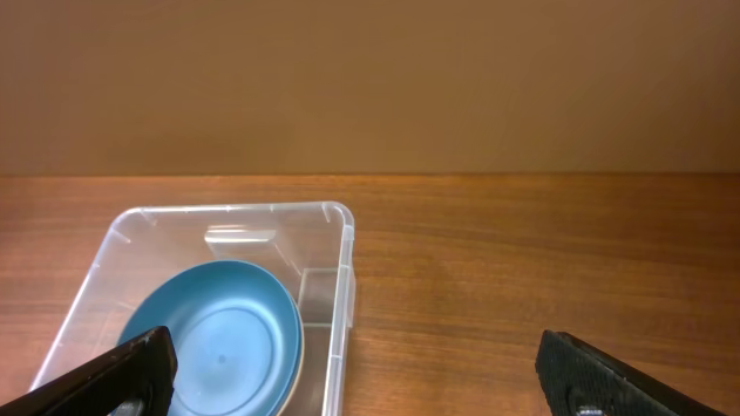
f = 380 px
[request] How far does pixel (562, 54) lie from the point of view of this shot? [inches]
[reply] The depth is 15.1 inches.
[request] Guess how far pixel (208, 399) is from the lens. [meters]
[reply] It's roughly 0.396 meters from the lens.
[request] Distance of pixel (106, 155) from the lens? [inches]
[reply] Somewhere near 23.9 inches.
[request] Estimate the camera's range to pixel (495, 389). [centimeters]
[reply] Maybe 39.4 centimeters.
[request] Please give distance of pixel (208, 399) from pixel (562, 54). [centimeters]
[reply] 51.0 centimeters
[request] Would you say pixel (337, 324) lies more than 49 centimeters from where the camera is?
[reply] Nope
